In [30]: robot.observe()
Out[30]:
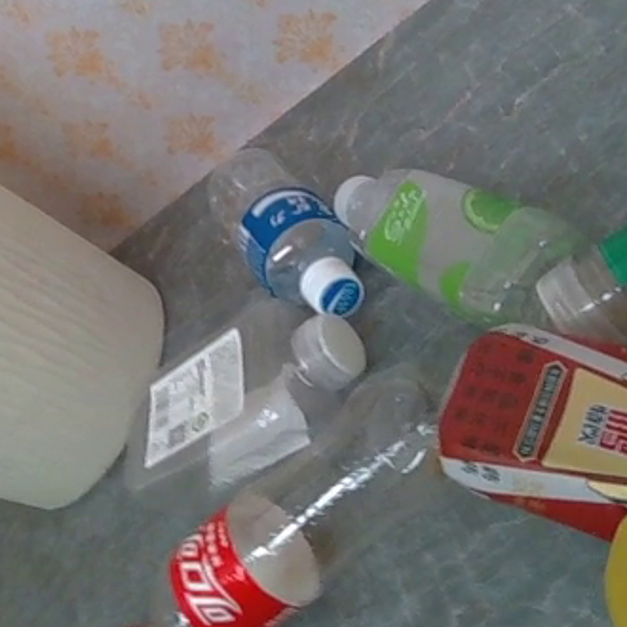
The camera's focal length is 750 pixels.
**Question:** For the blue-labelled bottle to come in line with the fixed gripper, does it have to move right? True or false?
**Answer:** False

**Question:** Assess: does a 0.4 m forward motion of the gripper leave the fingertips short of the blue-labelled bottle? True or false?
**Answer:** False

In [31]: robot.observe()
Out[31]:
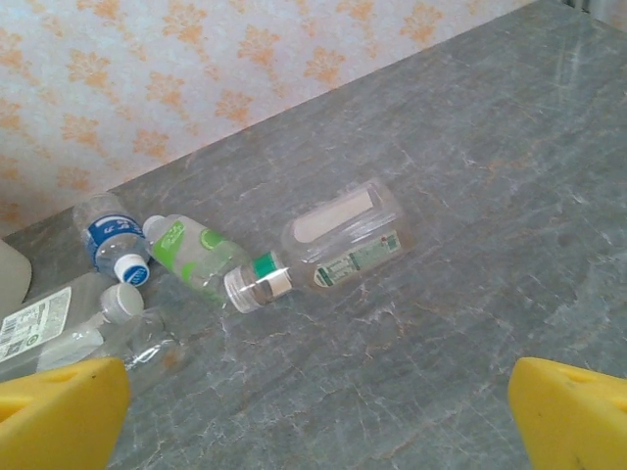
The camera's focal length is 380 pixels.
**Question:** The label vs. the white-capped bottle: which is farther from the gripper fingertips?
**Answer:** The white-capped bottle

